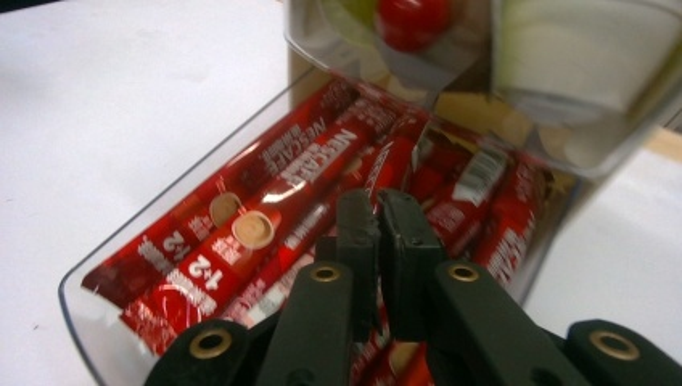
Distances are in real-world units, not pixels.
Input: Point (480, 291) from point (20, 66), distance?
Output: About 0.39 metres apart.
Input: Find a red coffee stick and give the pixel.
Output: (396, 158)
